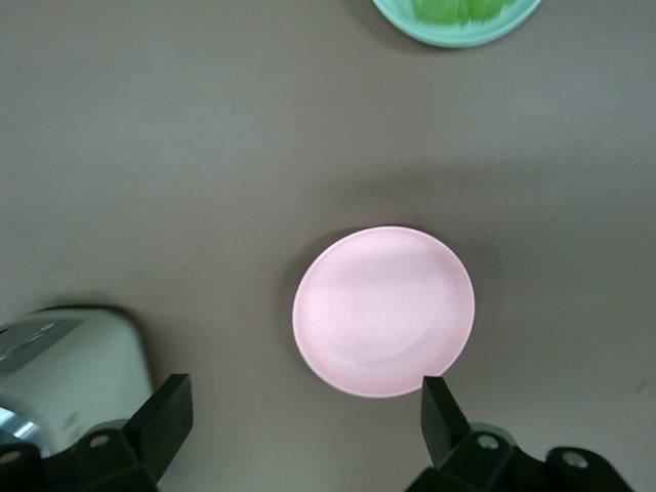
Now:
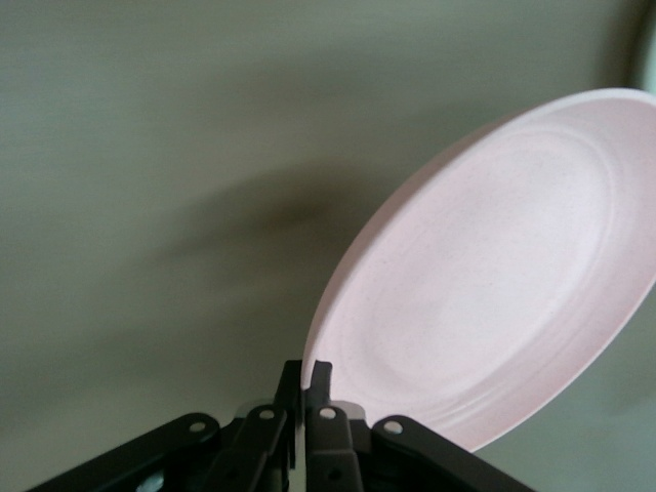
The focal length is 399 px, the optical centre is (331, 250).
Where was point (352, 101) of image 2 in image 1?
[540, 200]
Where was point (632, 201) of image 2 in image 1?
out of view
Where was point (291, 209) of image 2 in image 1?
[489, 249]
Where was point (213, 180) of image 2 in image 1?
[455, 222]
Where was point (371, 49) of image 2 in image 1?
[559, 175]
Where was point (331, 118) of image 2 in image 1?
[526, 206]
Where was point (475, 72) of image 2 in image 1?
[617, 199]
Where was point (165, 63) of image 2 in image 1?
[455, 161]
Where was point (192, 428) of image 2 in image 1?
on the gripper
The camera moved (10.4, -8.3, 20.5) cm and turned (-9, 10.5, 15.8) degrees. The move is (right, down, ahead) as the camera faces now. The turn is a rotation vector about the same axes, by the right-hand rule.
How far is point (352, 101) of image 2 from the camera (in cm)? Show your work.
Same point in image 1: (540, 200)
Lens distortion: small
With the camera's turn undone = (540, 200) rotated by (9, -10.5, -15.8) degrees = (433, 97)
Disparity in x = 433 - 352 = 81 px
Pixels from centre = 433 - 331 = 102 px
Depth = (focal length * move right - pixels from centre * move ahead) / disparity = (399 * 10.4 - 102 * 20.5) / 81 = (4149.6 - 2091) / 81 = 2058.6 / 81 = 25.4 cm
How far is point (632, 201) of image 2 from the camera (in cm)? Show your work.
Same point in image 1: out of view, so can't triangulate
Depth ~ 18.2 cm
